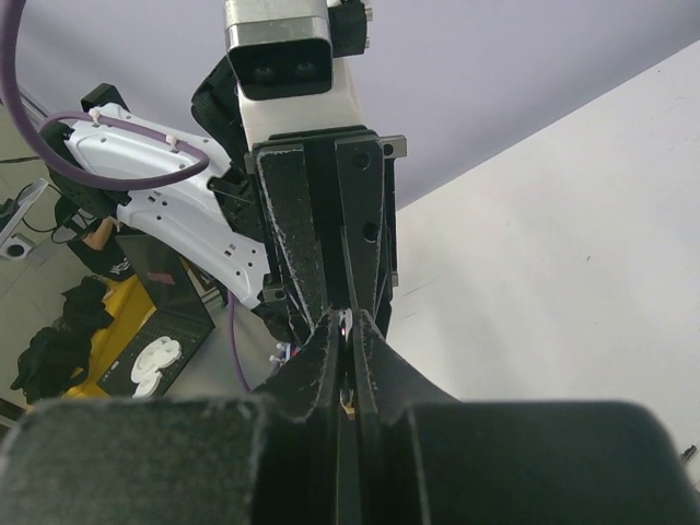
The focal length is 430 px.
Of the two, pixel (610, 312) and pixel (57, 272), the one nearest the camera is pixel (610, 312).
Between pixel (286, 382) and pixel (548, 108), the greater distance from the camera belongs to pixel (548, 108).
For pixel (199, 255) versus pixel (171, 133), the deeper object is pixel (199, 255).
Measured point to point, pixel (237, 30) and pixel (199, 255) are 36.7 centimetres apart.
